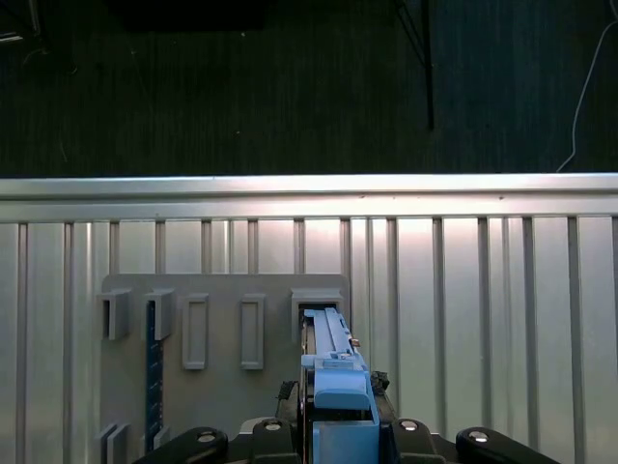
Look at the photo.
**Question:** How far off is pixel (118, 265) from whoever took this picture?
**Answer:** I'd estimate 32.6 cm.

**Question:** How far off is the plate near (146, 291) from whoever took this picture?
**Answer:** I'd estimate 31.8 cm.

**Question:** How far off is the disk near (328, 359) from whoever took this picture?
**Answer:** I'd estimate 15.0 cm.

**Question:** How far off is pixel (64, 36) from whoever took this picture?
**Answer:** I'd estimate 114.7 cm.

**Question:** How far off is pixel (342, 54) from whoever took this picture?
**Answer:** I'd estimate 115.8 cm.

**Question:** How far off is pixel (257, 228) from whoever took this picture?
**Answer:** I'd estimate 33.0 cm.

